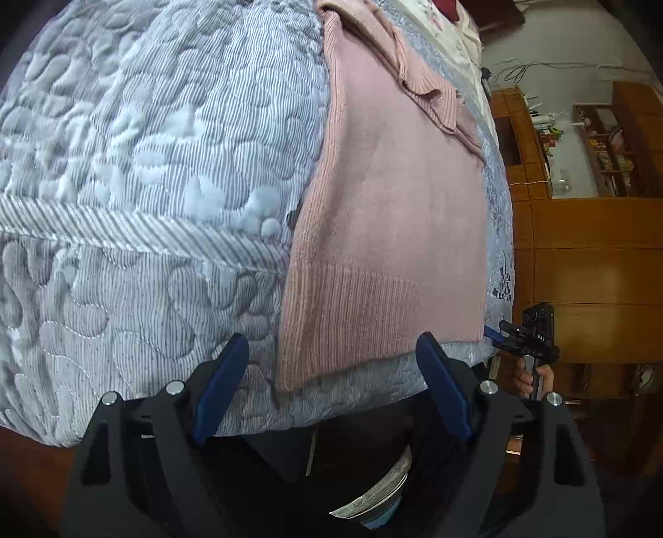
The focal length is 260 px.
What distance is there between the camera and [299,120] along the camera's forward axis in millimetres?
143

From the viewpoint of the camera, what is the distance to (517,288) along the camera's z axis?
143.3 centimetres

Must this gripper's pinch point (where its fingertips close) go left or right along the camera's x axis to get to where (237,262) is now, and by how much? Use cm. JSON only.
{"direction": "left", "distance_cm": 4.6}

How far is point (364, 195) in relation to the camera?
0.193 m

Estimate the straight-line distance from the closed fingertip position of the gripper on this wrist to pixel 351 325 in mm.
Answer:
59

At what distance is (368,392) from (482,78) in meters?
2.275

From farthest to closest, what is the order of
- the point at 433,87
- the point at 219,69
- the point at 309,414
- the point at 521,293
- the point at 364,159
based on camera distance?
the point at 521,293
the point at 433,87
the point at 364,159
the point at 309,414
the point at 219,69

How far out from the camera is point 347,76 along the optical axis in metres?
0.182

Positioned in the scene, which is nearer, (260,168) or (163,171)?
(163,171)

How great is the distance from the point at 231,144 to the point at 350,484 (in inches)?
15.66

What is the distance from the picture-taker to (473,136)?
1.455ft

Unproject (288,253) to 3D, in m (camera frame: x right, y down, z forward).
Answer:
(-0.025, -0.010, 0.141)

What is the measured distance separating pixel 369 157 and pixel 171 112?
16.0 cm

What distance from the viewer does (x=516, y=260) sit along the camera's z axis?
145.8 cm

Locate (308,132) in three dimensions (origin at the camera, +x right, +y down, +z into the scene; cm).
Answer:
(-1.6, -9.2, 15.0)

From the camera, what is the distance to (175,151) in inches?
3.75

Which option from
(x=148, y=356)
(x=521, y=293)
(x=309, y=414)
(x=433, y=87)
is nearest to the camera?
(x=148, y=356)

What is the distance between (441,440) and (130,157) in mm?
519

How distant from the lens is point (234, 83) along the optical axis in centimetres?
11.3

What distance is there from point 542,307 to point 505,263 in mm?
239

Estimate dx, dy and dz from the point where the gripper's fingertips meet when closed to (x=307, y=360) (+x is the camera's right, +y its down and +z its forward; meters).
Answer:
(-0.016, 0.023, 0.027)

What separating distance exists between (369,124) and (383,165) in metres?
0.042

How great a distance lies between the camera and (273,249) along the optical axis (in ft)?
0.439

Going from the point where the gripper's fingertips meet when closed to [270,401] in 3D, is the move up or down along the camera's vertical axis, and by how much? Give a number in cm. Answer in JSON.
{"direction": "down", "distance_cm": 4.6}

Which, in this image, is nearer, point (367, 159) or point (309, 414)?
point (309, 414)

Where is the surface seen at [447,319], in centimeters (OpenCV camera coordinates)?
(16.2, 6.8, 32.9)

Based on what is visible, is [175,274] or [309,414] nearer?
[175,274]
